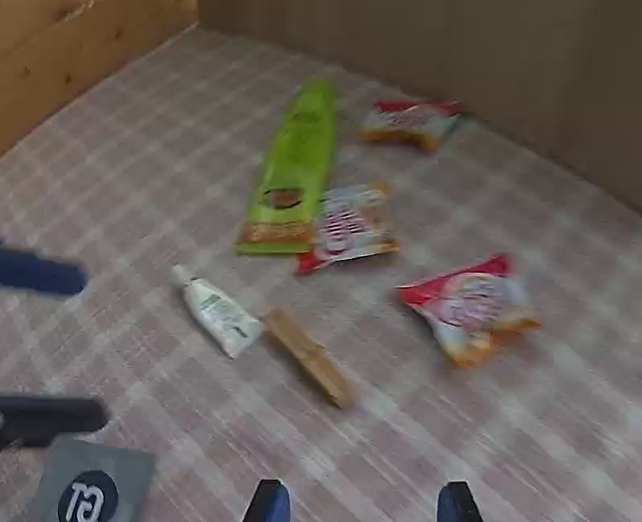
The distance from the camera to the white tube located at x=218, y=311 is 260 millimeters.
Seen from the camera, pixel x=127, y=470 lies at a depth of 213 millimeters.
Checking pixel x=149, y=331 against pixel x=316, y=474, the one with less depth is pixel x=316, y=474.
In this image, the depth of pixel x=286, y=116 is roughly 348 millimeters.
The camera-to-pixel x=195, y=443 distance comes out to 219 millimeters.
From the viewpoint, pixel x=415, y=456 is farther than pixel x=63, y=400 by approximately 54 millimeters.
